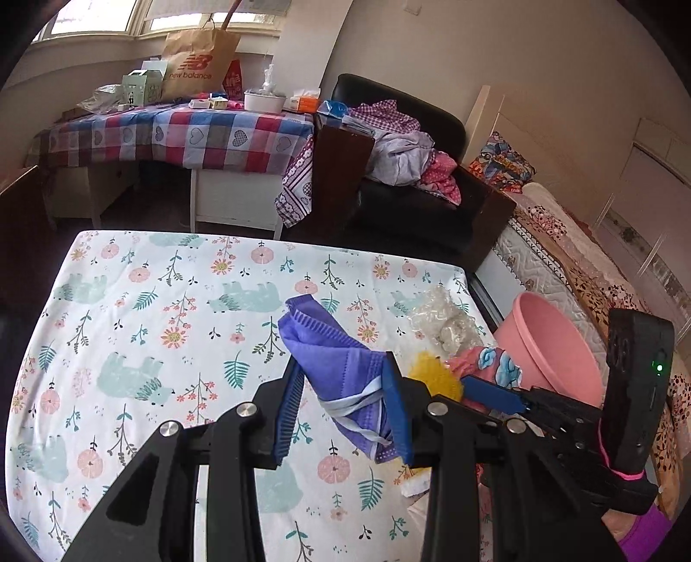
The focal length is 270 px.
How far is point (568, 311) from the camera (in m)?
0.743
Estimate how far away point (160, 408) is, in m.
0.138
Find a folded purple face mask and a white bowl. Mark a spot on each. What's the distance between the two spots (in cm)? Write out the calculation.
Folded purple face mask: pixel (333, 350), depth ~ 11.1 cm
White bowl: pixel (264, 100), depth ~ 77.8 cm
Gap across the image ~ 80.5 cm
Depth gap = 77.8 - 11.1 = 66.7 cm
Total distance = sqrt(gap across the image**2 + depth gap**2) = sqrt(80.5**2 + 66.7**2) = 104.5 cm
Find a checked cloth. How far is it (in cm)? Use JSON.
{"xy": [182, 138], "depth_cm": 64.0}
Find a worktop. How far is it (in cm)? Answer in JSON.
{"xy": [151, 324], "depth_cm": 17.8}
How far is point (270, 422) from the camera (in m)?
0.075
